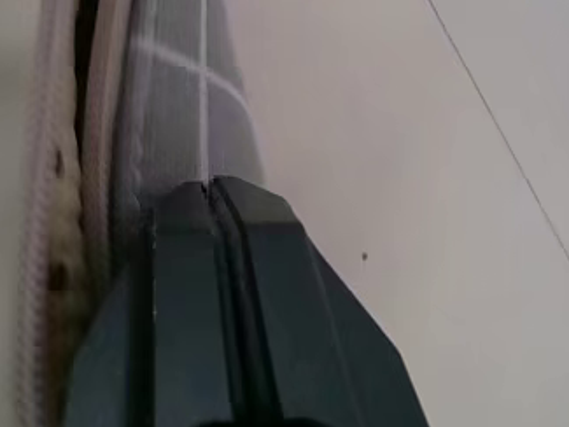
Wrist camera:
- The spot at (174, 84) — depth?
- Approx. 9.6 cm.
- How far back from the lens is the spot at (545, 291)?
- Approx. 29.7 cm.
- distance from camera to the spot at (529, 170)?
- Approx. 33.8 cm.
- At what distance from the camera does the spot at (258, 221) appear?
- Approx. 7.4 cm.
- For this image, determine the depth of the spot at (361, 377).
- Approx. 6.5 cm.
